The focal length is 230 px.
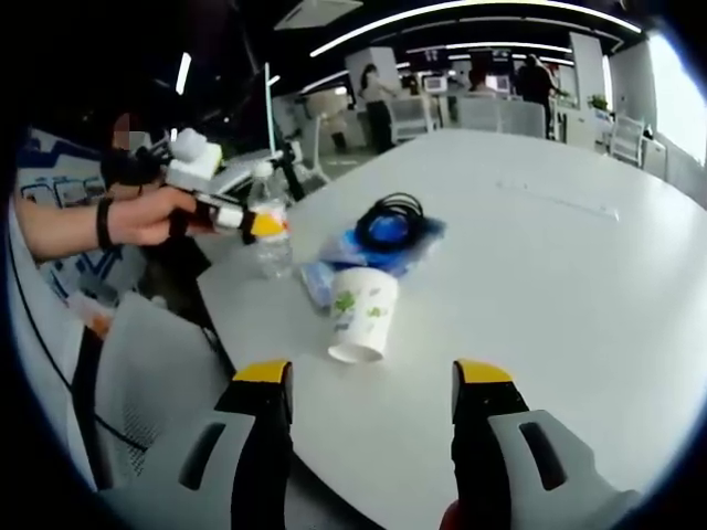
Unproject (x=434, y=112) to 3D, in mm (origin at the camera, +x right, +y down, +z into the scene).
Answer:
(855, -1792, 2377)

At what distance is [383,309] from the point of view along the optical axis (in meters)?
0.218

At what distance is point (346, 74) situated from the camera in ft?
11.246

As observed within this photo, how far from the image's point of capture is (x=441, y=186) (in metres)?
0.486

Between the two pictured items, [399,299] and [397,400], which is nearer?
[397,400]

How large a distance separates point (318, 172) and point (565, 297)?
5.071ft

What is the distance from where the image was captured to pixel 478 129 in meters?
0.901

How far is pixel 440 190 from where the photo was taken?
47.2 cm

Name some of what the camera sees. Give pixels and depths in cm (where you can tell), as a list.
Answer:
- cup (361, 313): 20.8 cm
- packet (331, 271)
- bottle (268, 242): 32.0 cm

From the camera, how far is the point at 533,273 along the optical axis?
24.7 centimetres

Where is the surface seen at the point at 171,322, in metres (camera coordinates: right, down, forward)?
(-0.270, 0.091, 0.236)

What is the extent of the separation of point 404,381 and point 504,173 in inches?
20.78

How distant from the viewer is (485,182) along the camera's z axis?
0.461 meters

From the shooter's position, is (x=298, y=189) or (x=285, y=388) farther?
(x=298, y=189)

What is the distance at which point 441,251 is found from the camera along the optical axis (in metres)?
0.325

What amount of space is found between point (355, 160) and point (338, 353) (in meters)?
3.627

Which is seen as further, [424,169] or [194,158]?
[424,169]

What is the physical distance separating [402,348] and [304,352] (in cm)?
11.2
